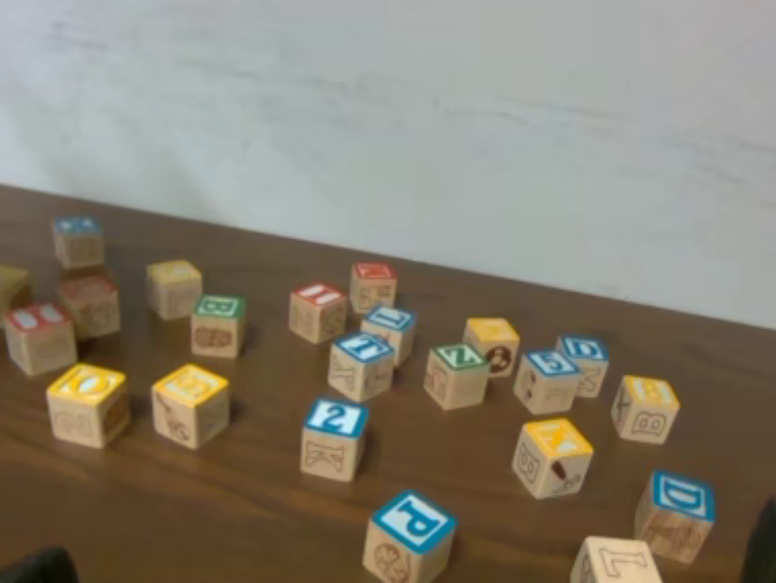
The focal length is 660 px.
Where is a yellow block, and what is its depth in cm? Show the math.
Location: (90, 384)
Endpoints: (59, 377), (114, 390)
Apparent size = sqrt((114 - 59)^2 + (390 - 377)^2) = 57 px
Real size: about 3.1 cm
Distance = focal length * real size / apparent size = 660 * 3.1 / 57 = 35.9 cm
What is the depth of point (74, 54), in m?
0.58
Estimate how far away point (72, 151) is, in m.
0.62
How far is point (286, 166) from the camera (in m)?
0.60
